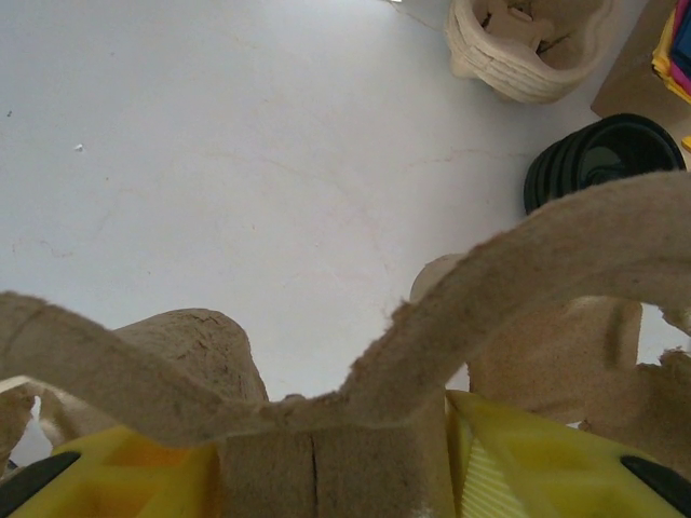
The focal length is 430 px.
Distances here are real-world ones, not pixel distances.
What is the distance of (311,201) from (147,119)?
128 mm

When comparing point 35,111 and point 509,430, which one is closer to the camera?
point 509,430

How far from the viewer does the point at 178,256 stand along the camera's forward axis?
287 mm

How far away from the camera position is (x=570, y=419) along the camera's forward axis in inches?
3.58

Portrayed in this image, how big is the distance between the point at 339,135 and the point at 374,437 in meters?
0.278

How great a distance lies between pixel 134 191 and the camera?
0.288 meters

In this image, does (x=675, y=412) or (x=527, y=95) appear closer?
(x=675, y=412)

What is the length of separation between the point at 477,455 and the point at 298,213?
249mm

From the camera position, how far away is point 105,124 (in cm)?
29.0

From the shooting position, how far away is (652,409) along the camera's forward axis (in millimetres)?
93

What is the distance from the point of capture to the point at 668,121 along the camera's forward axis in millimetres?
315

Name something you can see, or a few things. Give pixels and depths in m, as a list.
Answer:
- cardboard carrier (540, 248): 0.056 m

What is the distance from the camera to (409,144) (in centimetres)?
32.2

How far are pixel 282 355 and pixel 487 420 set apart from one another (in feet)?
0.746

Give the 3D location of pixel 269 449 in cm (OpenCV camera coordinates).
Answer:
(-1.1, 2.8, 6.3)

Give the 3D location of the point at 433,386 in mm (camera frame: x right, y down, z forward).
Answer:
(13, 18, 60)

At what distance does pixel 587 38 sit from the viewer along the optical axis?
0.908 feet

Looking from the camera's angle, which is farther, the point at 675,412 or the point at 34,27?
the point at 34,27
